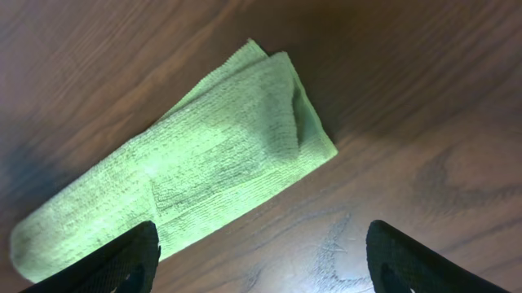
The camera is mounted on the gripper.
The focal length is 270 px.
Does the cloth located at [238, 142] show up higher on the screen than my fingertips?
Yes
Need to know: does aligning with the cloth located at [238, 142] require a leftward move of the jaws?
Yes
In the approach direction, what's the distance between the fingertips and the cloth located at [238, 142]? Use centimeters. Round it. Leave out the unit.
11
